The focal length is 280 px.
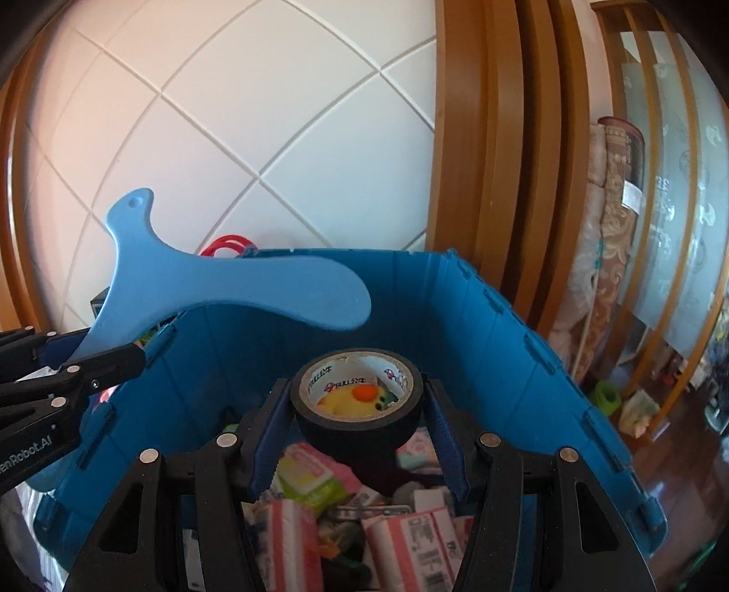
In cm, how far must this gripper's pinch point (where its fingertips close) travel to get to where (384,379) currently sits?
1.2

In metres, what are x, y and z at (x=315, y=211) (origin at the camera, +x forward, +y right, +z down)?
(0.681, -0.110, -0.244)

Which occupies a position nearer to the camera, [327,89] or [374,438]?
[374,438]

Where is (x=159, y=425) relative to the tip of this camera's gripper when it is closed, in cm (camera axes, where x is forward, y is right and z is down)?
(6.7, -18.5, 7.1)

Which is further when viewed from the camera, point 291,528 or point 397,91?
point 397,91

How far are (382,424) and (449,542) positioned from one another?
247 millimetres

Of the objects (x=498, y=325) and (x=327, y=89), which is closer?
(x=498, y=325)

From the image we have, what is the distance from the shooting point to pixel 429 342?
56.6 centimetres

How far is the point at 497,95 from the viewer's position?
455 millimetres

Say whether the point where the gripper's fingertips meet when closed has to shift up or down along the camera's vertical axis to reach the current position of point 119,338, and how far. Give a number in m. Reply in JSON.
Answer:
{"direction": "up", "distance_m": 0.021}

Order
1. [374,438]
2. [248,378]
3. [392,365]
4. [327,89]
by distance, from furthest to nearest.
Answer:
[327,89], [248,378], [392,365], [374,438]

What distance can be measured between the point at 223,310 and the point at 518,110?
0.737m

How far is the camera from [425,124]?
1.988ft

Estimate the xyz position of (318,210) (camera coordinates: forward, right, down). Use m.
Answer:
(0.682, -0.102, -0.247)

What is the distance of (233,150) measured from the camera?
572mm

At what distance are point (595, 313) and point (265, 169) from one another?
3.666ft

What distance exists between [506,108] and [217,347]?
2.439ft

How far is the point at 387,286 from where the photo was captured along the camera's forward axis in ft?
1.807

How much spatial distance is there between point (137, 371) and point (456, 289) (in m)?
0.447

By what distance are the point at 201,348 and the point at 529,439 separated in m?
0.371

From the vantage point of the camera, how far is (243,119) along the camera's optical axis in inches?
21.20

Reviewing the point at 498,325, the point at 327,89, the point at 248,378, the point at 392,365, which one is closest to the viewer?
the point at 392,365

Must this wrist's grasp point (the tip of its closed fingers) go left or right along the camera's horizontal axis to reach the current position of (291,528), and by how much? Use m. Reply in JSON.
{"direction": "left", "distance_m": 0.069}

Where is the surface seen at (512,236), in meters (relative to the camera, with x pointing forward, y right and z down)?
(0.646, 0.400, -0.189)

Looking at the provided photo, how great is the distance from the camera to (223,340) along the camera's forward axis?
1.160ft

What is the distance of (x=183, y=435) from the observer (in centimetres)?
23.0

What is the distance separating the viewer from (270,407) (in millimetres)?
92
